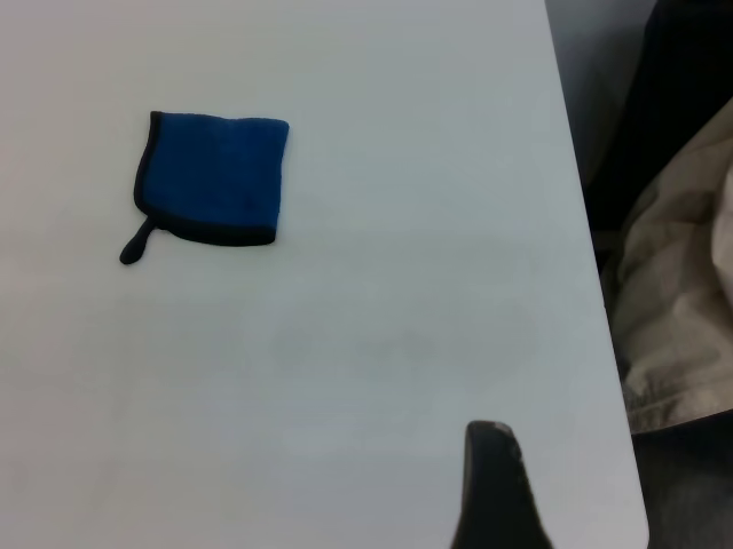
closest to lens, pixel (659, 239) or pixel (165, 294)	pixel (165, 294)
